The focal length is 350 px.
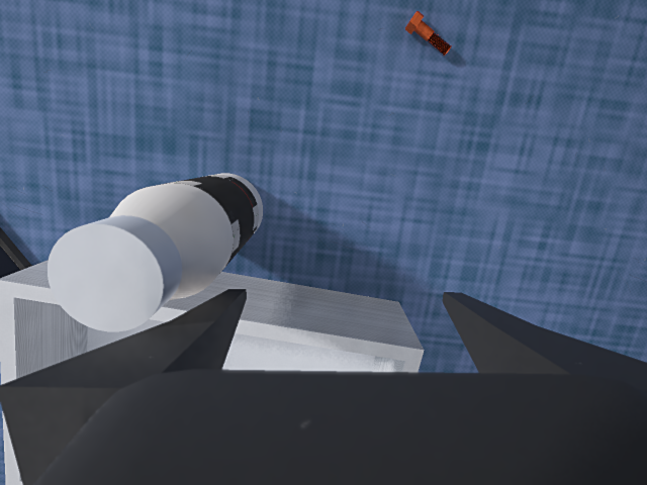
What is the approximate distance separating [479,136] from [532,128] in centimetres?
3.0

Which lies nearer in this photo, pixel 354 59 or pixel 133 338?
pixel 133 338

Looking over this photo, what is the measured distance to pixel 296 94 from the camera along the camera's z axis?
196 millimetres

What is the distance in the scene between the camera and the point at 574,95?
0.644ft

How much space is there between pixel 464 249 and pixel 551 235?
0.175 ft

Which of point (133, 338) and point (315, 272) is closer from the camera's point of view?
point (133, 338)

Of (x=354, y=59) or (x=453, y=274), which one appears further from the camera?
(x=453, y=274)

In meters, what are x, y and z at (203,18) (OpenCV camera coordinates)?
(-0.064, -0.119, 0.186)

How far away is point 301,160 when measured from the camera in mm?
204

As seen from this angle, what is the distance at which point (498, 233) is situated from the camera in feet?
0.707

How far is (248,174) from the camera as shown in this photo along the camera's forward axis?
0.676 feet

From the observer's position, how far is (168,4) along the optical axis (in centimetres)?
18.5

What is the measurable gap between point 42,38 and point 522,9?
0.256 metres

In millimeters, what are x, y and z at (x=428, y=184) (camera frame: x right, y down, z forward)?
(62, -34, 208)

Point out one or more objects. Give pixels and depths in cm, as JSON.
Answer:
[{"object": "bolt", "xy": [427, 33], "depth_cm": 18.2}, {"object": "bottle", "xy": [153, 250], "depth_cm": 9.1}]

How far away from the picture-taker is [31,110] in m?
0.197

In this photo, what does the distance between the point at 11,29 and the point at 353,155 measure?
195mm

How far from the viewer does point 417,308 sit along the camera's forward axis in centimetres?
22.7
